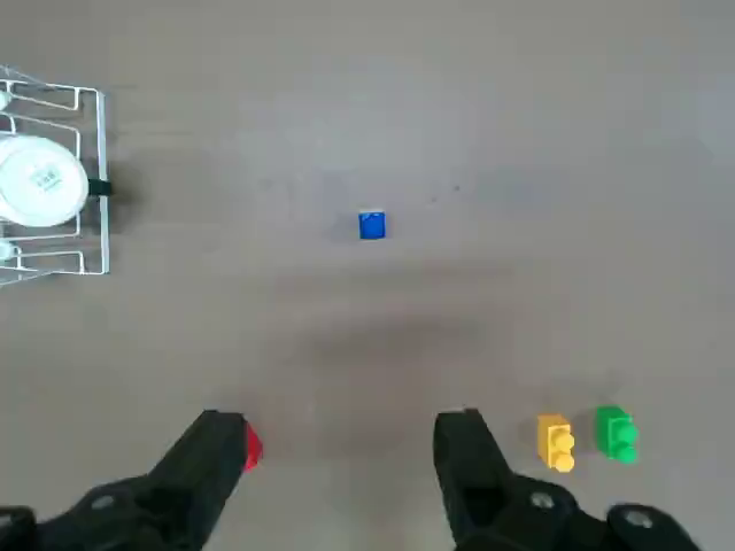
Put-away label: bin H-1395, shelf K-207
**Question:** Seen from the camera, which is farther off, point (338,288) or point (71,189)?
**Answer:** point (338,288)

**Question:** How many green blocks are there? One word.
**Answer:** One

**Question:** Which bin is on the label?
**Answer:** Bin H-1395

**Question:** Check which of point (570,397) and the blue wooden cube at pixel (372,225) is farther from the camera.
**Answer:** point (570,397)

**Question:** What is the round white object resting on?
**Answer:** It is resting on the white wire rack.

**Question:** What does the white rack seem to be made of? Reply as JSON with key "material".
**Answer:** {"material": "metal wire"}

